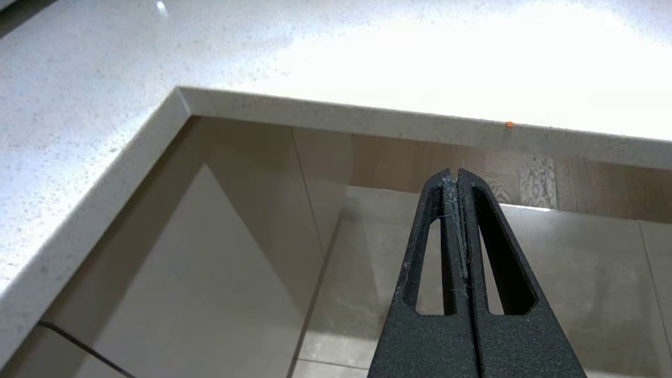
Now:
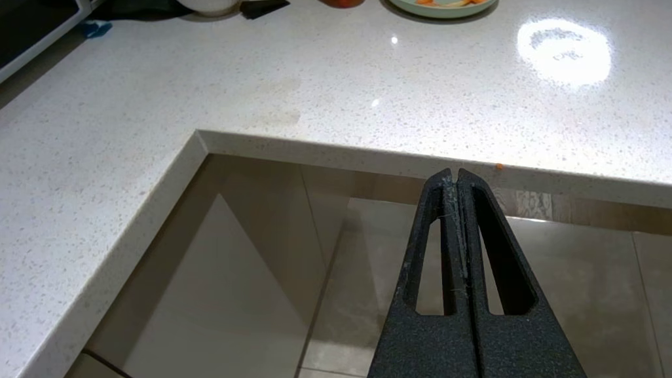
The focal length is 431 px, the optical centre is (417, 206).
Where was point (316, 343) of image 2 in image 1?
[312, 334]
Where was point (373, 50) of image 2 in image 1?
[371, 9]
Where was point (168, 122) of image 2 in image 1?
[146, 79]
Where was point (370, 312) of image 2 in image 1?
[369, 301]
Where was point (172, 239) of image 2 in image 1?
[150, 207]
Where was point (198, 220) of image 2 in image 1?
[181, 189]
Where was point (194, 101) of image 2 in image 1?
[176, 58]
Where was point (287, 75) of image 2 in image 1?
[278, 33]
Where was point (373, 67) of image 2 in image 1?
[371, 26]
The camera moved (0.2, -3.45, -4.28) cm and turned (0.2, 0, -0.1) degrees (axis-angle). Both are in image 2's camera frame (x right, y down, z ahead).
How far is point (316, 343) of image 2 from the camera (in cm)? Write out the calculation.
Match in image 1: (312, 334)
Lens distortion: small
Corrected for the turn = (312, 334) rotated by (-0.2, 0, 0.1) degrees = (312, 335)
Disparity in y = 335 - 343 = -8 px, too small to triangulate
Depth ≈ 120.8 cm
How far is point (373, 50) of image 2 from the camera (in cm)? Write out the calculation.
Match in image 1: (371, 9)
Lens distortion: small
Corrected for the turn = (371, 9) rotated by (-0.2, 0, 0.1) degrees = (371, 11)
Disparity in y = 11 - 50 = -39 px
Pixels from centre = 11 - 206 = -195 px
Depth = (focal length · move down - pixels from centre · move ahead) / disparity = (431 · (-3.45) - (-195) · (-4.28)) / (-39) = (-1486.95 - 834.6) / (-39) = -2321.55 / (-39) = 59.5 cm
